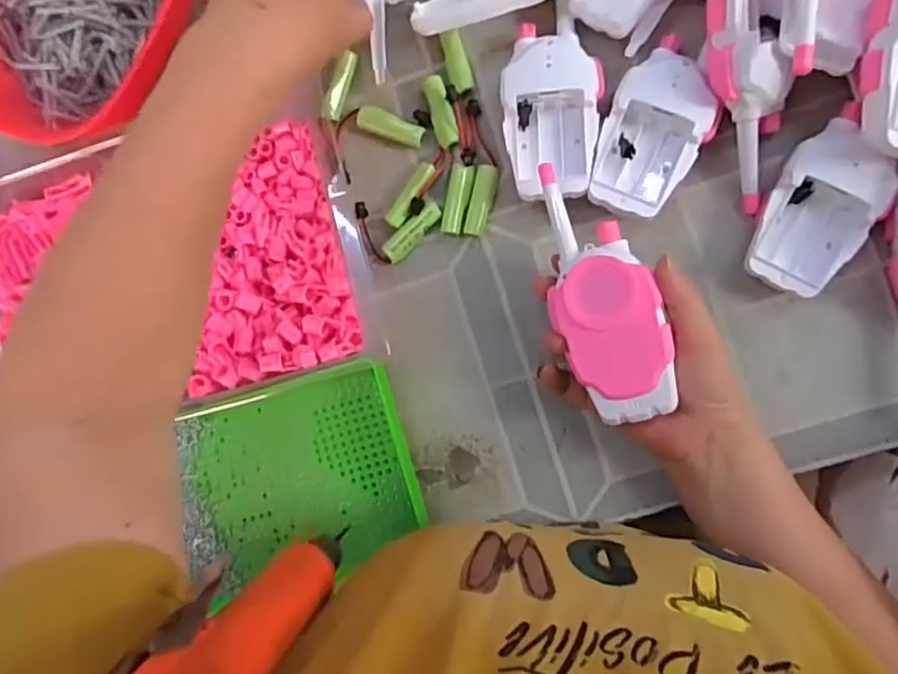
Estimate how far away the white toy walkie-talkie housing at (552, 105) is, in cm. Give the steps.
Edge pixels: (559, 9), (574, 198)
True span ≈ 13.0 cm
Apparent span = sqrt((574 - 559)^2 + (198 - 9)^2) = 190 px
Focal length ≈ 630 px
Distance = focal length * true span / apparent span = 630 * 13.0 / 190 = 43.1 cm
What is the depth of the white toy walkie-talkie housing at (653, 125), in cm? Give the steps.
Edge pixels: (693, 60), (593, 203)
True span ≈ 11.7 cm
Apparent span = sqrt((693 - 593)^2 + (203 - 60)^2) = 174 px
Distance = focal length * true span / apparent span = 630 * 11.7 / 174 = 42.4 cm
